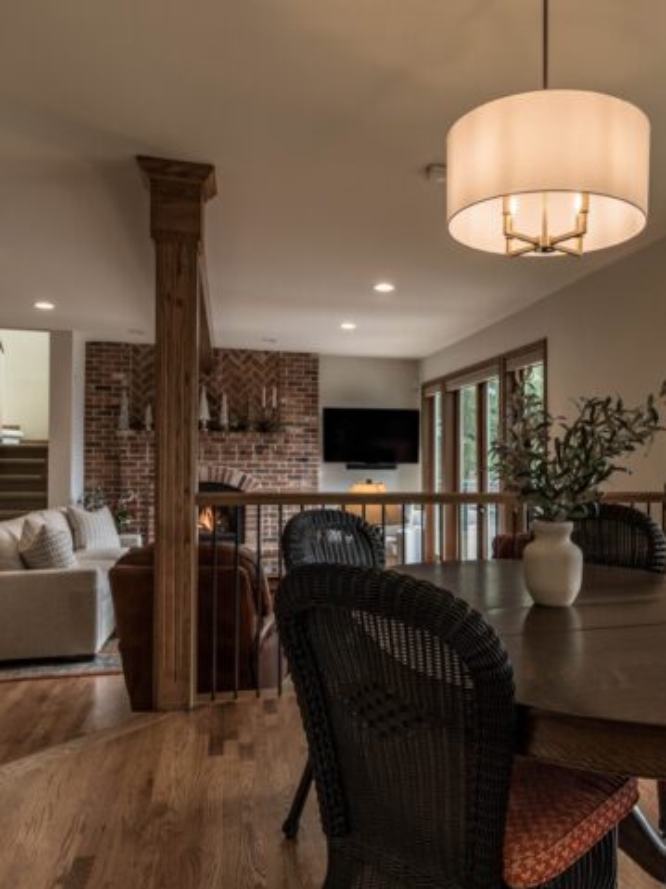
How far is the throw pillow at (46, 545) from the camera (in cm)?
422.3
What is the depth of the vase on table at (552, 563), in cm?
163.1
